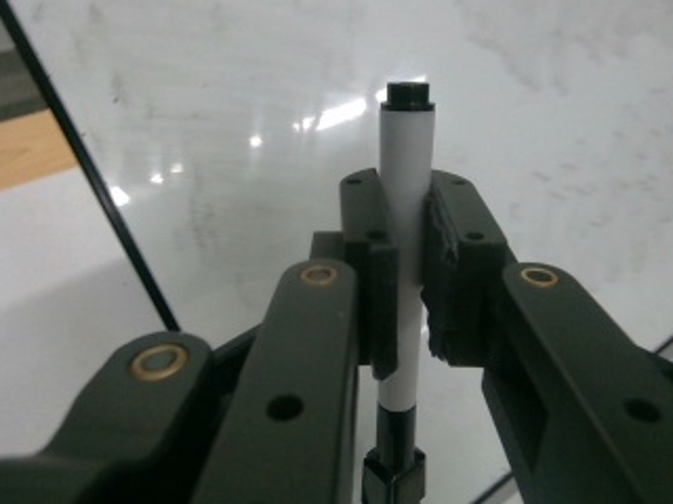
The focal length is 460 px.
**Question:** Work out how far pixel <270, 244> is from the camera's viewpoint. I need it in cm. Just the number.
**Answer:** 13.7

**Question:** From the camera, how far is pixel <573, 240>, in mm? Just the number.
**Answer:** 175

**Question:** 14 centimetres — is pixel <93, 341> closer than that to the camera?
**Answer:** No

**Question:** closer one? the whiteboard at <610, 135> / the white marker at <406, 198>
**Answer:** white marker

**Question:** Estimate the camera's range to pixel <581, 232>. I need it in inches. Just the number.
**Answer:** 6.9

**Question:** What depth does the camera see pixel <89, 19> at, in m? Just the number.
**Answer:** 0.121

